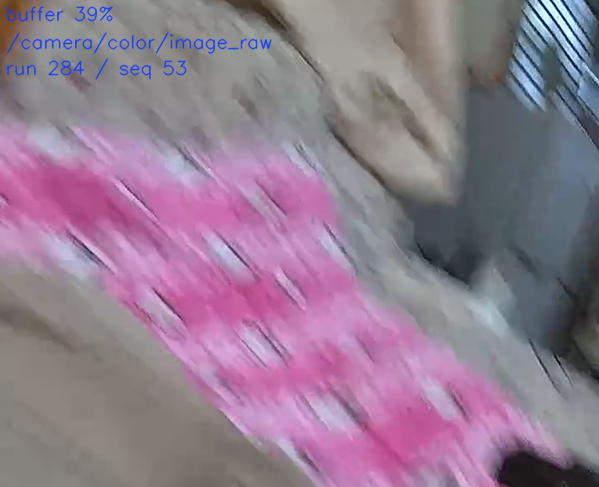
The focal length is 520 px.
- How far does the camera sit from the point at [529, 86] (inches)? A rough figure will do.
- 83 in
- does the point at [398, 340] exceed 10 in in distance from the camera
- yes
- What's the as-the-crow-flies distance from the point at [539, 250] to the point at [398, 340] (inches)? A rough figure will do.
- 33 in
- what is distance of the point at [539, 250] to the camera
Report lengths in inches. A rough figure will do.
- 49 in
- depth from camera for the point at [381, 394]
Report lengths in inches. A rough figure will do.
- 19 in
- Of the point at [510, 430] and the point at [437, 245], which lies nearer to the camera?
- the point at [510, 430]
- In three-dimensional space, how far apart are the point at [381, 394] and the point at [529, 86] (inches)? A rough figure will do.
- 82 in
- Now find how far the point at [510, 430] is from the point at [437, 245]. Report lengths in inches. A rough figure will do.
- 23 in
